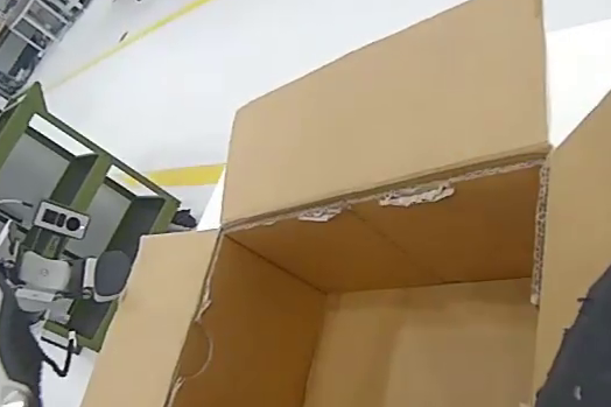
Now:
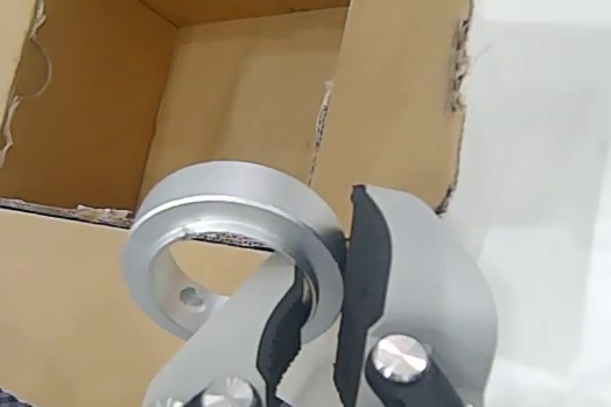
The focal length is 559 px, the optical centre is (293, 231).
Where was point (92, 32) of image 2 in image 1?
[250, 311]
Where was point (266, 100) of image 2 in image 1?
[419, 375]
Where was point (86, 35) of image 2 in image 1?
[245, 315]
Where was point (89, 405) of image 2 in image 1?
out of view
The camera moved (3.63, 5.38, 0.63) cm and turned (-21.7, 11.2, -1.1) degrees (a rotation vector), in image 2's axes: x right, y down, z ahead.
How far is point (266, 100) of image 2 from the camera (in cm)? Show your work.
In image 1: (419, 375)
Lens distortion: small
With the camera's turn undone = (419, 375) rotated by (21.7, -11.2, 1.1) degrees = (304, 160)
Disparity in y = 160 − 100 = 60 px
Pixels from centre = 160 − 231 = -71 px
Depth = (focal length × move down − pixels from centre × move ahead) / disparity = (559 × 5.38 − (-71) × 0.63) / 60 = (3007.42 − (-44.73)) / 60 = 3052.15 / 60 = 50.9 cm
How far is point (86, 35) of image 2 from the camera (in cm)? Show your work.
In image 1: (245, 315)
Lens distortion: small
With the camera's turn undone = (245, 315) rotated by (21.7, -11.2, 1.1) degrees = (129, 97)
Disparity in y = 97 − 35 = 62 px
Pixels from centre = 97 − 231 = -134 px
Depth = (focal length × move down − pixels from centre × move ahead) / disparity = (559 × 5.38 − (-134) × 0.63) / 62 = (3007.42 − (-84.42)) / 62 = 3091.84 / 62 = 49.9 cm
